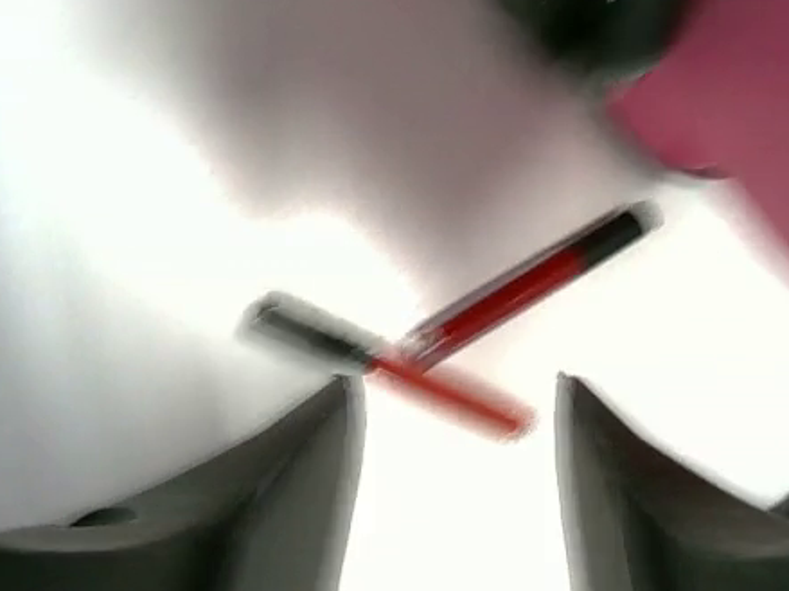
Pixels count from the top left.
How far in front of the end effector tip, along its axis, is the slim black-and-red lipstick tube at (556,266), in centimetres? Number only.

9.9

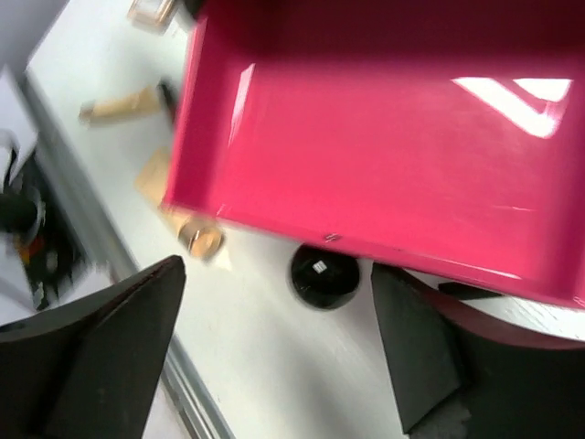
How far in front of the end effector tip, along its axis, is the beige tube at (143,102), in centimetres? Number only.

28.6

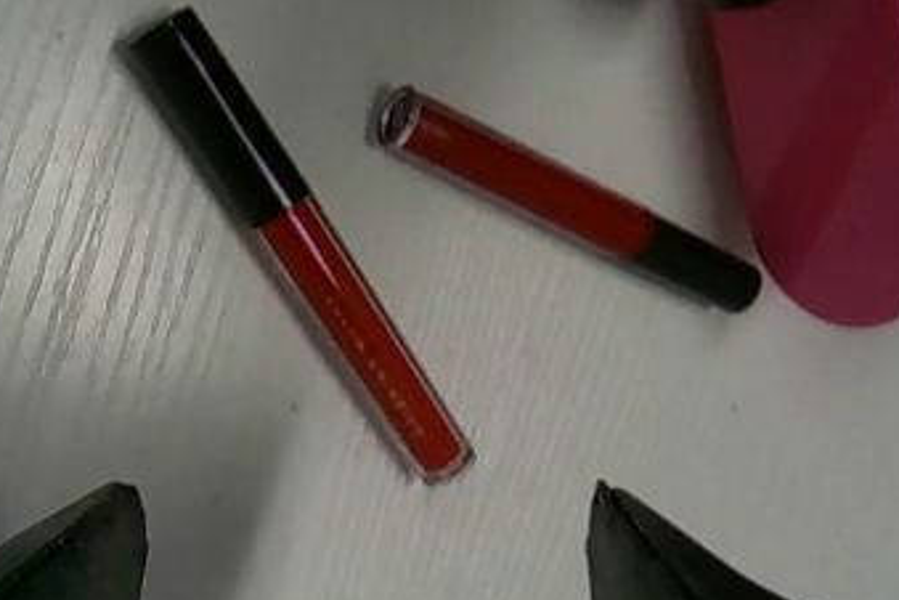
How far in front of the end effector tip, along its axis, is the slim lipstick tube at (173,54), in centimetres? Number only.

7.8

